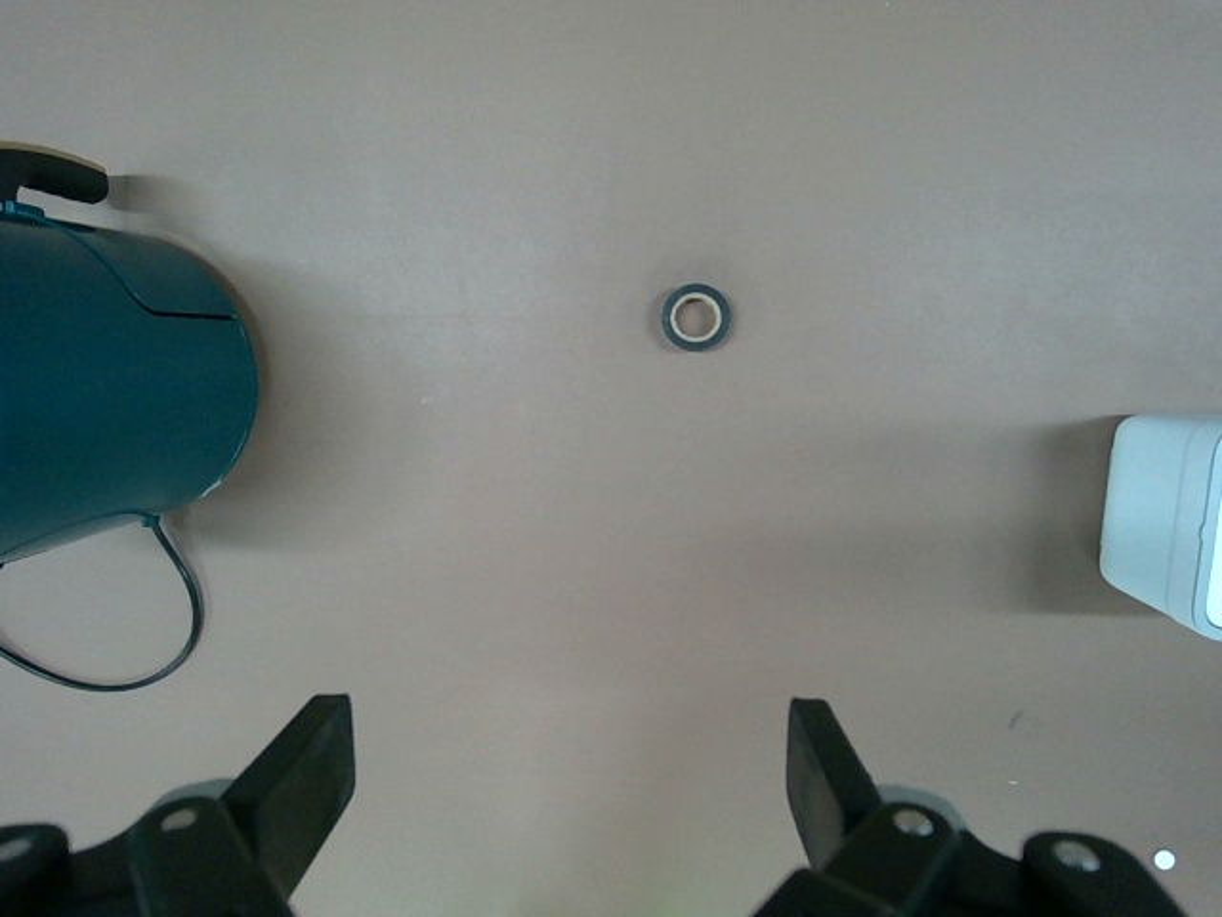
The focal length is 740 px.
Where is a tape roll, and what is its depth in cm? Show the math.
Position in the image: (695, 319)
Edge pixels: (661, 317), (732, 317)
Size in the image = 732 − 661 = 71 px
Physical size ≈ 5.5 cm
Depth = focal length × physical size ÷ size in the image = 740 × 5.5 ÷ 71 = 57.3 cm
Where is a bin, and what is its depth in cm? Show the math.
Position in the image: (1169, 526)
Edge pixels: (1160, 417), (1160, 612)
Size in the image = 612 − 417 = 195 px
Physical size ≈ 14.1 cm
Depth = focal length × physical size ÷ size in the image = 740 × 14.1 ÷ 195 = 53.5 cm
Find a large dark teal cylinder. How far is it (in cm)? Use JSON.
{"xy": [107, 383], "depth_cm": 44.4}
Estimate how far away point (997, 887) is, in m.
0.10
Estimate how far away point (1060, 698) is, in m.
0.62
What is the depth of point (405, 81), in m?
0.58
